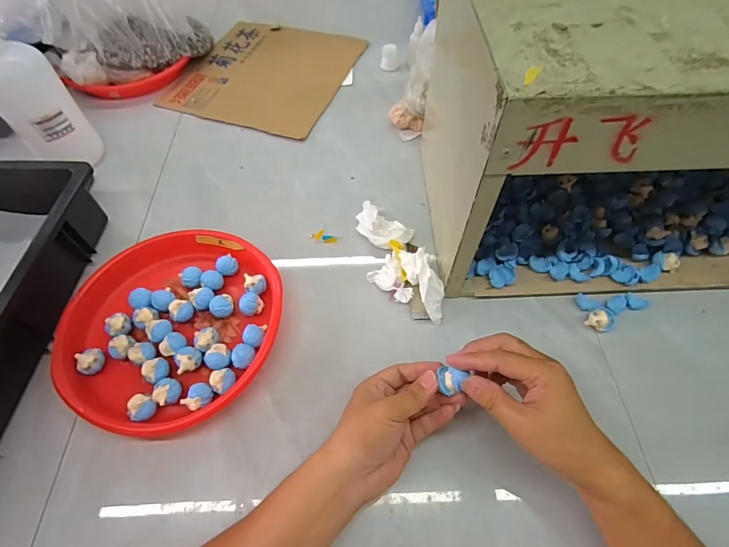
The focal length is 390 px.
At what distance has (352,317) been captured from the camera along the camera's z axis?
0.49 m

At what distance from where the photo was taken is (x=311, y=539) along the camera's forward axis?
1.046 feet

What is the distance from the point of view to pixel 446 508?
379mm

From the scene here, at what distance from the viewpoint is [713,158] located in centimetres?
31.4

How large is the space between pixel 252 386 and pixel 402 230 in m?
0.28

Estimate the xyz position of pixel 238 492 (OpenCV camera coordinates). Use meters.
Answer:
(-0.126, 0.217, 0.388)

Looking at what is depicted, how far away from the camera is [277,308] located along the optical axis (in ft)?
1.51

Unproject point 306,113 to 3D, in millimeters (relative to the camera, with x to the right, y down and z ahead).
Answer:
(-104, -285, 698)

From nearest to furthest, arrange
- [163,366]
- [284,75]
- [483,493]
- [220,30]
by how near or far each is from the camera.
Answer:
[483,493]
[163,366]
[284,75]
[220,30]

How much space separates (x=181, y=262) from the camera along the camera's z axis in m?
0.53

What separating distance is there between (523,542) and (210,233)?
0.49 meters

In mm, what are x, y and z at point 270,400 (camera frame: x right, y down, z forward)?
(-105, 142, 435)

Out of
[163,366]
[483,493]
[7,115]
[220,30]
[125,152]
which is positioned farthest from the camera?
[220,30]

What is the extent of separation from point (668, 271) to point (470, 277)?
24.7 centimetres

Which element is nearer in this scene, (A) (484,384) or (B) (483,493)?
(A) (484,384)

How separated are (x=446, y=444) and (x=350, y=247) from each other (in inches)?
10.84

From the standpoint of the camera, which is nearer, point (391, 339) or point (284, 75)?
point (391, 339)

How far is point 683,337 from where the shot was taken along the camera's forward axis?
18.41 inches

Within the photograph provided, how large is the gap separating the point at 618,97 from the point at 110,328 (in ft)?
1.77

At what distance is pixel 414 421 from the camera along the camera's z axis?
389 mm

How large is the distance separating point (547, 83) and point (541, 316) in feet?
0.98

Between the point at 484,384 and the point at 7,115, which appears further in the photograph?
the point at 7,115

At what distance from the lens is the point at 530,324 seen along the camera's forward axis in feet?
1.59
